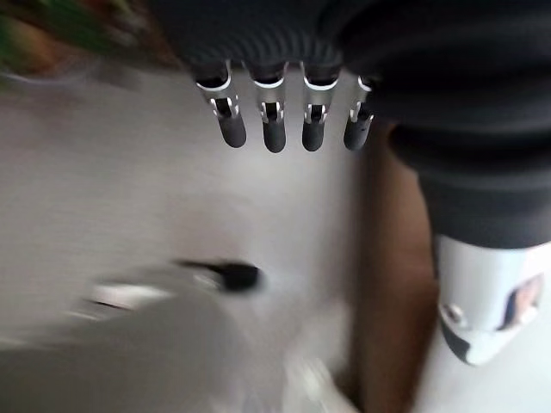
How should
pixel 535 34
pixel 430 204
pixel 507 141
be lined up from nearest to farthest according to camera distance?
pixel 535 34
pixel 507 141
pixel 430 204

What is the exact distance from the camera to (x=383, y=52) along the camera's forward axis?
78mm

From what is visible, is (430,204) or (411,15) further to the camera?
(430,204)

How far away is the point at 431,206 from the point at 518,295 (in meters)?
0.077

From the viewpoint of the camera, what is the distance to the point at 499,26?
0.061 metres

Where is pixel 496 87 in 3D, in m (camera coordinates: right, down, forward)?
(0.059, -0.037, 0.074)

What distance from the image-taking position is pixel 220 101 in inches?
5.25

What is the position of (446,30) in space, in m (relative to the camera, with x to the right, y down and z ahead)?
(0.040, -0.047, 0.066)

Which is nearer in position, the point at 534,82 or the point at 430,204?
the point at 534,82

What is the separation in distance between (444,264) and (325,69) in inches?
5.31

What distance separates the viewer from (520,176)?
0.092 m

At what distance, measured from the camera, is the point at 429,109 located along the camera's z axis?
86 millimetres

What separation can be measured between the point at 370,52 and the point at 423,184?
80 millimetres

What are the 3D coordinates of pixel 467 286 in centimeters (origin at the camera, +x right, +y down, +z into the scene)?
(11.4, 4.0, 16.6)

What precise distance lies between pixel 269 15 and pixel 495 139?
81mm

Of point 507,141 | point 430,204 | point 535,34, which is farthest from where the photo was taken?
point 430,204

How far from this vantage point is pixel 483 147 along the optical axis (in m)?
0.095

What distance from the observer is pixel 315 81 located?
156mm

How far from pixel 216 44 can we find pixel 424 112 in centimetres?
6.7

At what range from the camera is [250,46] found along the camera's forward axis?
0.075 meters

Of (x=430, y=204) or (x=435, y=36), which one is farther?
(x=430, y=204)

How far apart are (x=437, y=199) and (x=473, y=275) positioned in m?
0.058

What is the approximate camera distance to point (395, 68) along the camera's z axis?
3.31 inches
